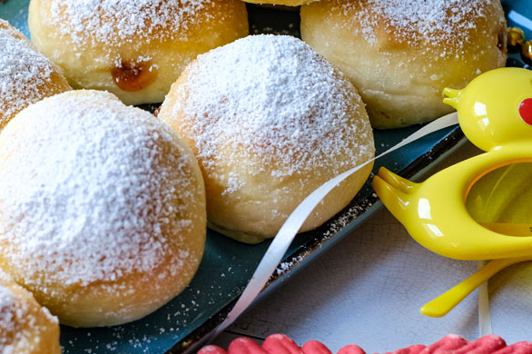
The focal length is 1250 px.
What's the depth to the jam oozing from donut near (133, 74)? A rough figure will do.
Around 42 centimetres.
